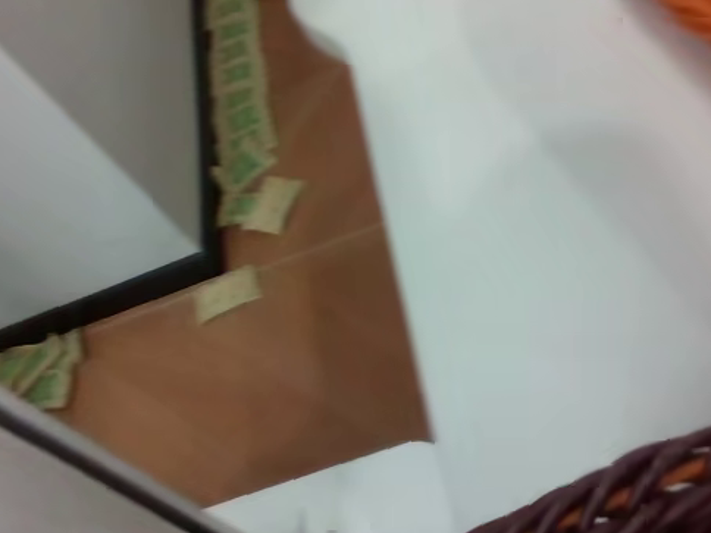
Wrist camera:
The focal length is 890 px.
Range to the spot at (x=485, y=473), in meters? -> about 0.282 m
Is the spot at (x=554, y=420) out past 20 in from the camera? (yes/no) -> no
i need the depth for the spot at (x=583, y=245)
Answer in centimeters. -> about 31.0 cm
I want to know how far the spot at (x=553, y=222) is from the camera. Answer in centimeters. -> about 32.1 cm
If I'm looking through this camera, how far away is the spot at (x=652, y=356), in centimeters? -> about 27.9 cm
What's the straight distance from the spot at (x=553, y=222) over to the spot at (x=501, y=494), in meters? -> about 0.101 m
